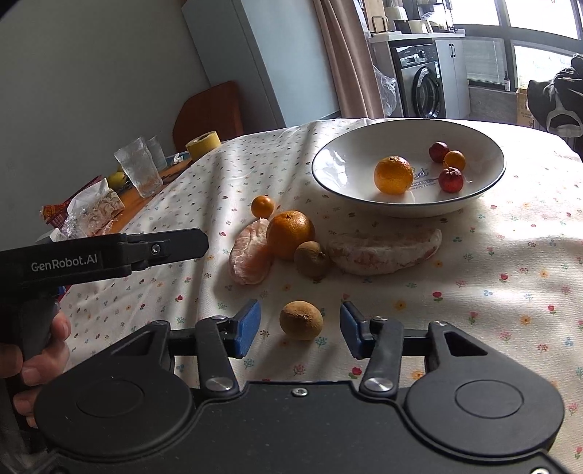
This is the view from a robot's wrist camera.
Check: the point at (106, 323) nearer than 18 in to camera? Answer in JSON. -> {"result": true}
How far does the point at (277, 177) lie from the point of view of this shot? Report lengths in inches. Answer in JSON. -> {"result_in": 14.6}
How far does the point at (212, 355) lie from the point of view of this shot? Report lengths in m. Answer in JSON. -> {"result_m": 0.069}
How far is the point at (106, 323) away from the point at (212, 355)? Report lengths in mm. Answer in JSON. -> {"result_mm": 260}
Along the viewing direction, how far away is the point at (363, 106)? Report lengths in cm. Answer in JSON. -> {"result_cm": 113.7}
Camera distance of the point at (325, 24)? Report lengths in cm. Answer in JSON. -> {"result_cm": 91.2}
